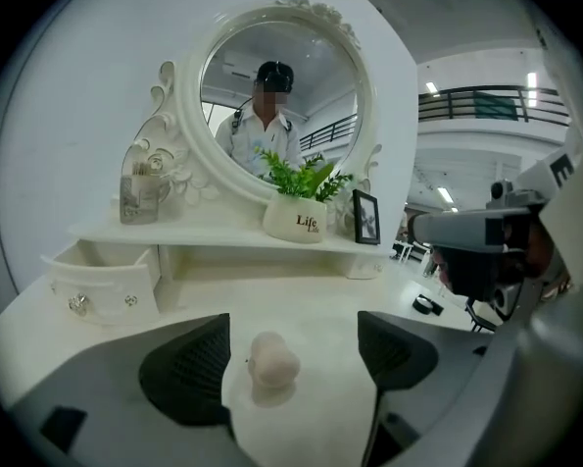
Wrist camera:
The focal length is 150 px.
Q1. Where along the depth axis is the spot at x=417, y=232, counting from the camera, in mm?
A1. 102 mm.

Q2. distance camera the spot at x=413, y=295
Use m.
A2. 0.32 m.

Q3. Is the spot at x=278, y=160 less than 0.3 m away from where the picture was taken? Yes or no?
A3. Yes.

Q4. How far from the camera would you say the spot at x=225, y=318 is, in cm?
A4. 7 cm.

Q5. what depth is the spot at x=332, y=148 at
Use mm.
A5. 4097 mm.

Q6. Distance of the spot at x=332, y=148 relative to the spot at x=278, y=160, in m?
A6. 4.79 m.

